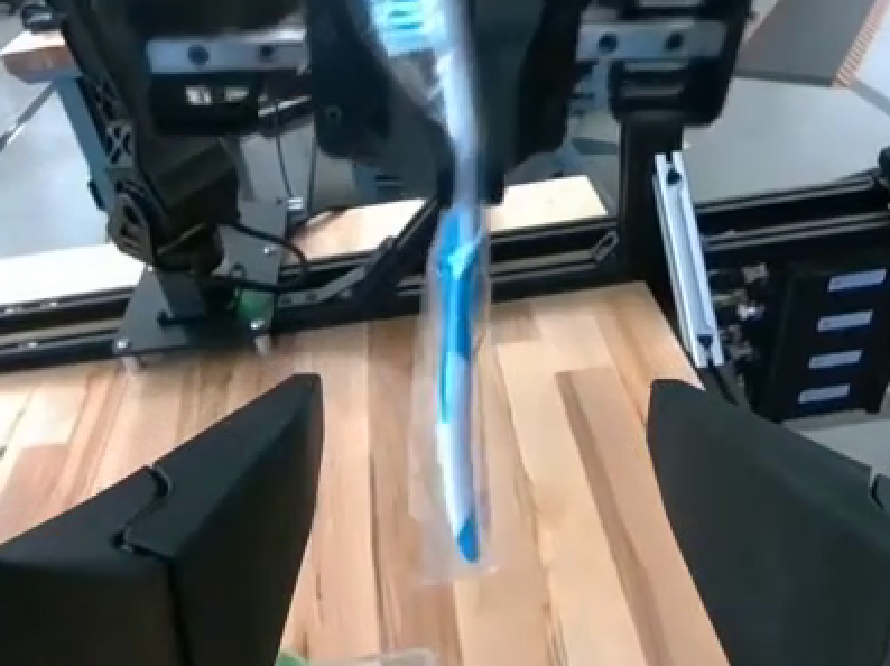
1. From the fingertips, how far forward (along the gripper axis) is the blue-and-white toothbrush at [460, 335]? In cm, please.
In the gripper's forward direction, the gap from the tips to the blue-and-white toothbrush at [460, 335] measures 6.8 centimeters.
